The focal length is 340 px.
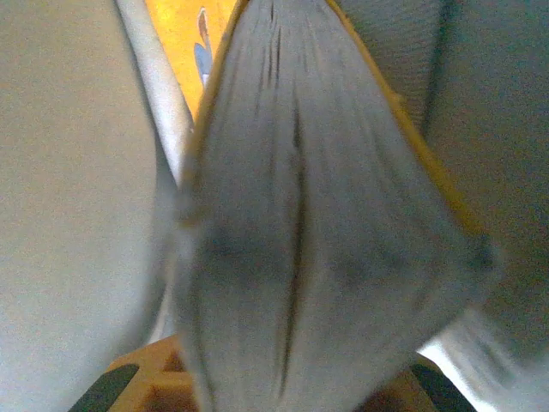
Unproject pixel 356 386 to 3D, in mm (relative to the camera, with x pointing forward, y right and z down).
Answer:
(59, 15, 32)

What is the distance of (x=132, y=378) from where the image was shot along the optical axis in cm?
5.9

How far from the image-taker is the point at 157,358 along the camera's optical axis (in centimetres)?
6.6

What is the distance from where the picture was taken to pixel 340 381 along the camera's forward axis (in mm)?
59

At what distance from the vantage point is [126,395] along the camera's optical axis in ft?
0.180

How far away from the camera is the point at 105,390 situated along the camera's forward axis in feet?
0.186

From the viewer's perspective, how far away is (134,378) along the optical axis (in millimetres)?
59

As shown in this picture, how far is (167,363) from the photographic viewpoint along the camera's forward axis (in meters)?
0.064

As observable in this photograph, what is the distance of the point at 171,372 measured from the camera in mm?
61

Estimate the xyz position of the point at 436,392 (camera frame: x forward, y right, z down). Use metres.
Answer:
(0.056, 0.027, 0.031)

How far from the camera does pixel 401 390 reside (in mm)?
56

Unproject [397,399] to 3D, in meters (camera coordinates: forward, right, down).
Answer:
(0.054, 0.020, 0.031)
